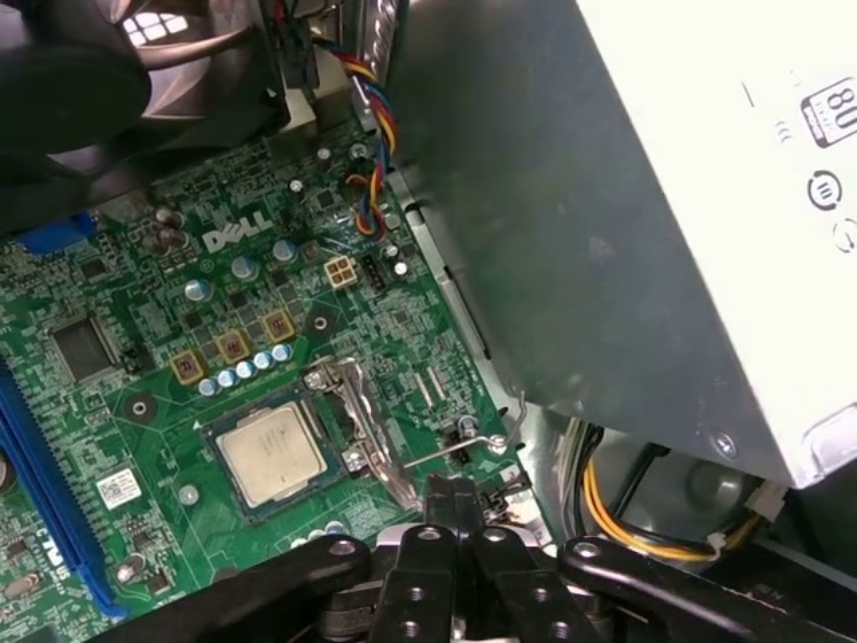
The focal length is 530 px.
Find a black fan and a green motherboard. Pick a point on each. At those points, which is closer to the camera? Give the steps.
Black fan: pixel (105, 114), depth ≈ 11.7 cm
Green motherboard: pixel (170, 344), depth ≈ 20.4 cm
Compare the depths: 11.7 < 20.4
Closer to the camera: black fan
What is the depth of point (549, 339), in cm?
15.6
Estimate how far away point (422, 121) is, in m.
0.174
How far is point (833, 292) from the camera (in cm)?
8.5
